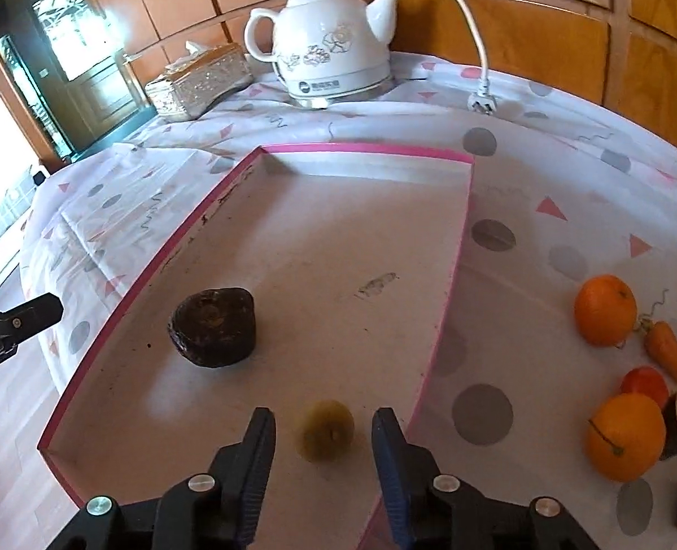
Between the spot at (608, 402) and the spot at (135, 70), which is at greater depth?
From the camera's viewpoint, the farther of the spot at (608, 402) and the spot at (135, 70) is the spot at (135, 70).
State how much farther from the camera the spot at (397, 29) is than the spot at (413, 397). No need to be exact.
In this image, the spot at (397, 29) is behind the spot at (413, 397) by roughly 28 centimetres.
Does the spot at (295, 327) lie farther from the camera than the spot at (244, 186)? Write 1 for yes and 0 for no.
0
What's the range from the camera to the spot at (451, 219)? No need to be exact.
The spot at (451, 219) appears at a camera distance of 23 centimetres.
Quick check: how far is the spot at (295, 327) from the spot at (451, 219)? No need to be exact.
A straight line from the spot at (295, 327) to the spot at (451, 219) would be 13 centimetres long.
